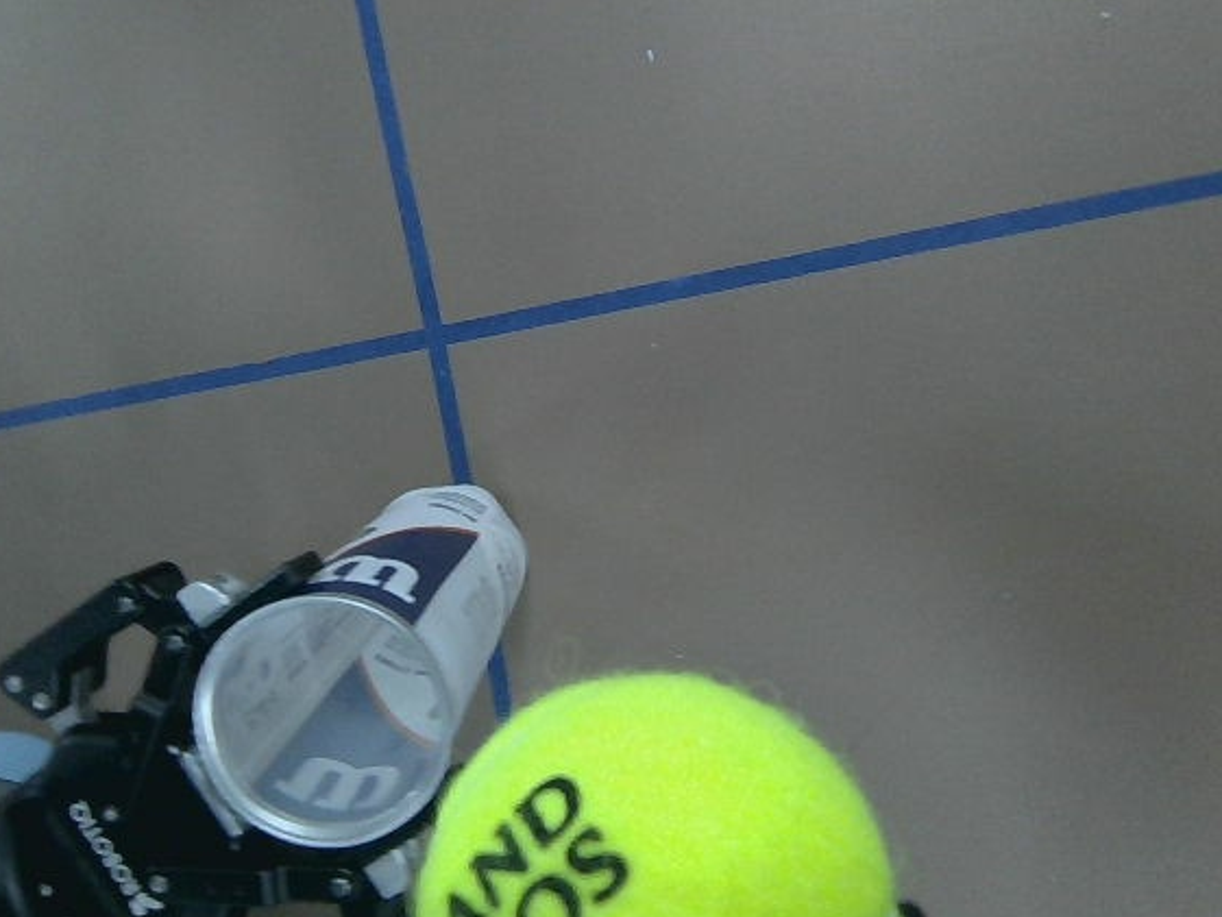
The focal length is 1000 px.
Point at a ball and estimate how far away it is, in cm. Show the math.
Position in the image: (658, 796)
Edges: (445, 797), (861, 797)
Size in the image = 861 - 445 = 416 px
Actual size: about 4.7 cm
Distance from the camera = focal length * actual size / size in the image = 1000 * 4.7 / 416 = 11.3 cm
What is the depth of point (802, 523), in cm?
47.1
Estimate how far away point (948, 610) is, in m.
0.459
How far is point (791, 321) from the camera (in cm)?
46.5
